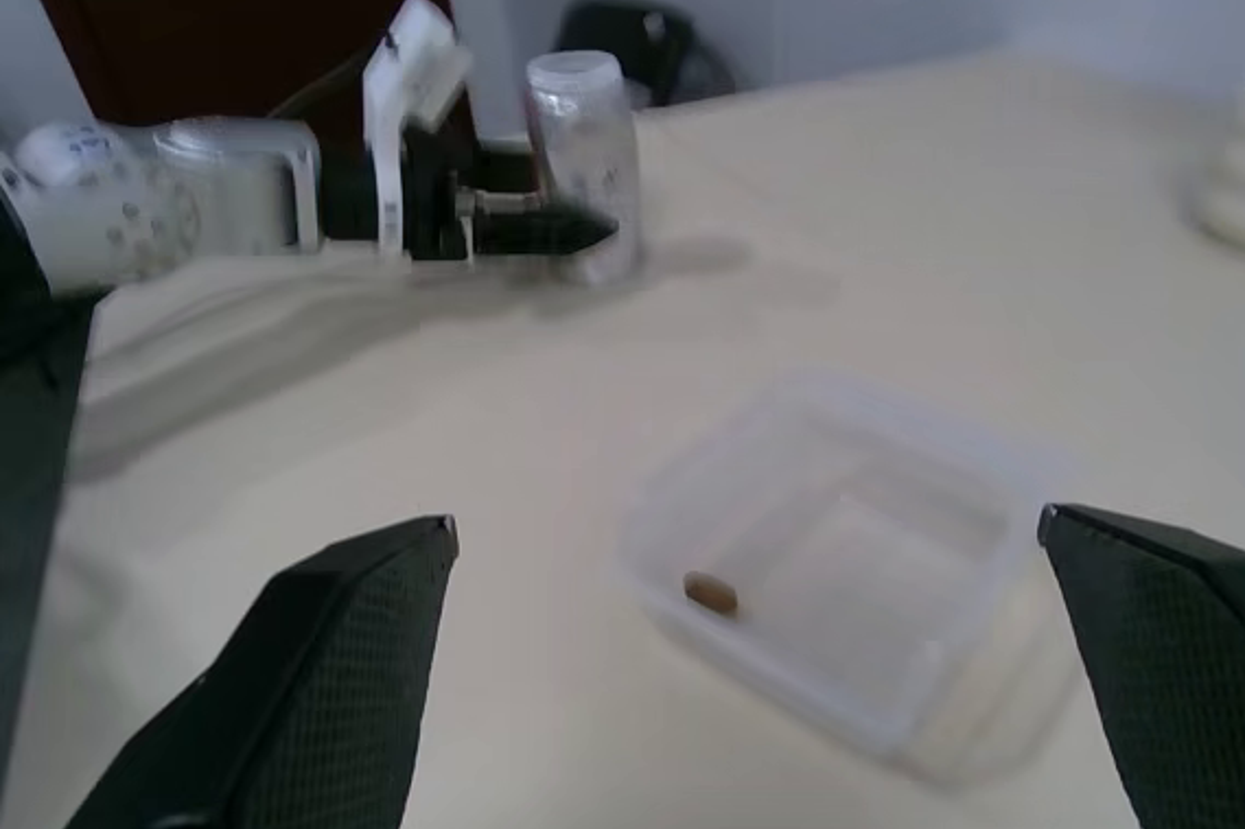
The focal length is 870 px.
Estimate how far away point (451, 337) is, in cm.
43.9
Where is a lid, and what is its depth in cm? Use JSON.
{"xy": [572, 71], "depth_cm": 43.0}
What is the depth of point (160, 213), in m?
0.36
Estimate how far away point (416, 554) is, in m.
0.09
